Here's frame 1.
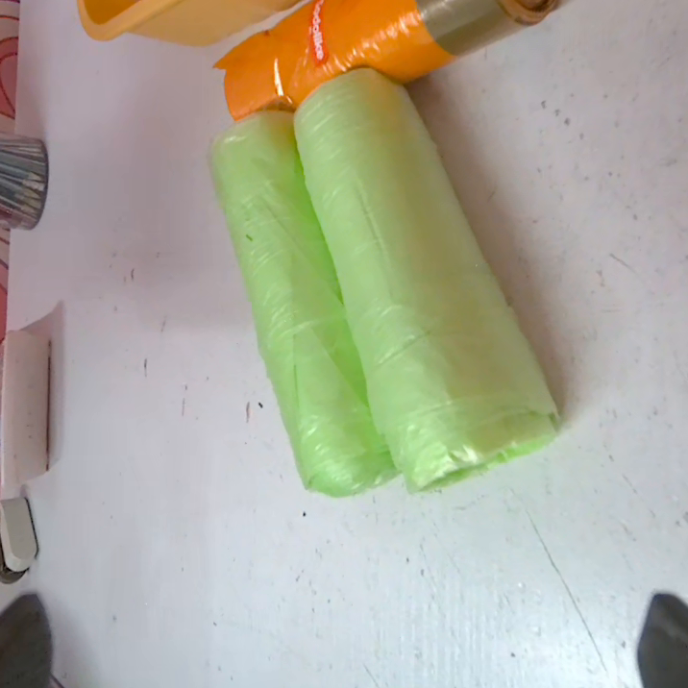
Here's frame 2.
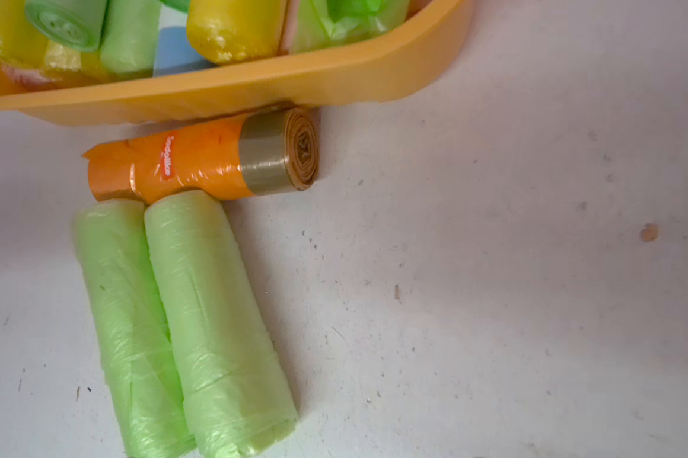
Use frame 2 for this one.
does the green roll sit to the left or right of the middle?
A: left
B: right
A
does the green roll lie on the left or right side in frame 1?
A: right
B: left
A
